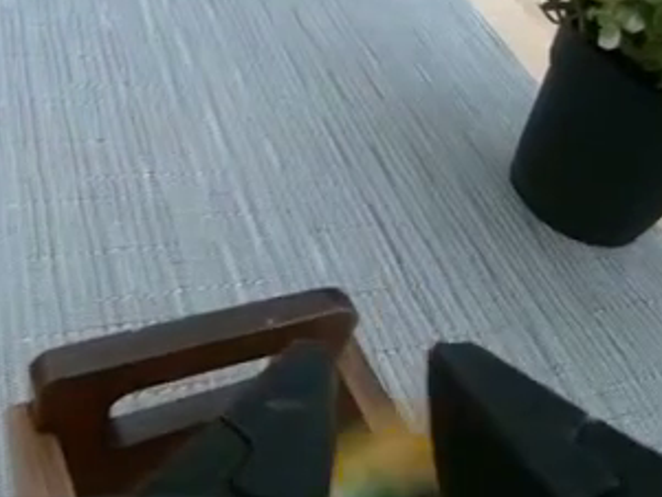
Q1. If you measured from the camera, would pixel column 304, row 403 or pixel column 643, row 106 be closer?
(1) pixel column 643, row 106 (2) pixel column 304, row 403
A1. (2) pixel column 304, row 403

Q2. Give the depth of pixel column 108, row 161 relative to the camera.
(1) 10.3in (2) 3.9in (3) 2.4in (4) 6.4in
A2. (1) 10.3in

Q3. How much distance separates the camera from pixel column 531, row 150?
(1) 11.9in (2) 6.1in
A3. (1) 11.9in

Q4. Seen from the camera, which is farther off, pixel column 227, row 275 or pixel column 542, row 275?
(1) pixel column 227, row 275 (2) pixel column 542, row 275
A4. (2) pixel column 542, row 275

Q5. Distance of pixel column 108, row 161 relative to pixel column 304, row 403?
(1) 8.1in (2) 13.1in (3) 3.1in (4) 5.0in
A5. (1) 8.1in

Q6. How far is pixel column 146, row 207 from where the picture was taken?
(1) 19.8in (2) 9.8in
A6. (2) 9.8in

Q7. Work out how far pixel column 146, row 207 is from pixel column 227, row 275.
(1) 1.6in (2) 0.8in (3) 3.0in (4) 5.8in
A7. (1) 1.6in

